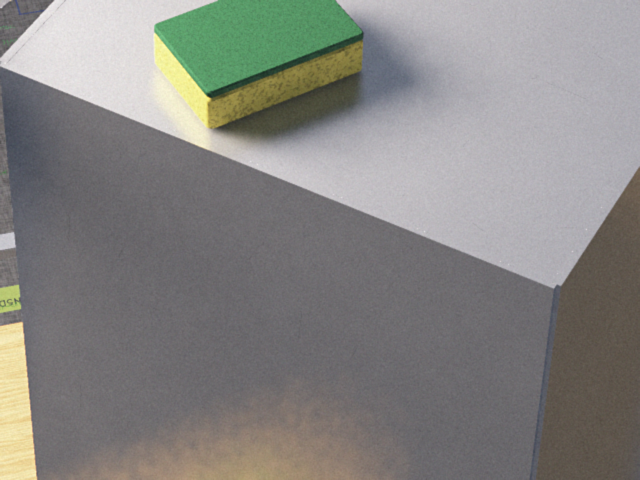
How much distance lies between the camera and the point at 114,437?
73.89 inches

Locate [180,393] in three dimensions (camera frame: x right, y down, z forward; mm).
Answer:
(-96, 105, 1800)

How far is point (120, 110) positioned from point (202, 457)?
12.26 inches

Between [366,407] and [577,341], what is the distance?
0.15m

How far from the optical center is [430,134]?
5.338ft

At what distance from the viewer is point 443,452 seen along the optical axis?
1697 millimetres

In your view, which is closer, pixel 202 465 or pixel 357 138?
pixel 357 138

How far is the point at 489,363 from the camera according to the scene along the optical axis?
5.297 feet

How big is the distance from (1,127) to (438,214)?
96.72 inches

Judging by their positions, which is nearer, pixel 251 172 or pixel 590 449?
pixel 251 172

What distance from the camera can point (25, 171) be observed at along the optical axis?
1721mm

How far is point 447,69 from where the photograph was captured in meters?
1.67

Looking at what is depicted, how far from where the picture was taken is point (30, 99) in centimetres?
166.8

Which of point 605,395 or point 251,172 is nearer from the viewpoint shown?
point 251,172

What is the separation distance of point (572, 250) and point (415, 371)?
151mm

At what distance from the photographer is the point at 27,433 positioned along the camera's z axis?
2349mm

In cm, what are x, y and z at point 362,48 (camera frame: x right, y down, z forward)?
(2.7, -12.0, 165.1)

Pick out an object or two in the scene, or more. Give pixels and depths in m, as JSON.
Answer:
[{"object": "sponge", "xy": [255, 53], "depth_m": 1.626}]
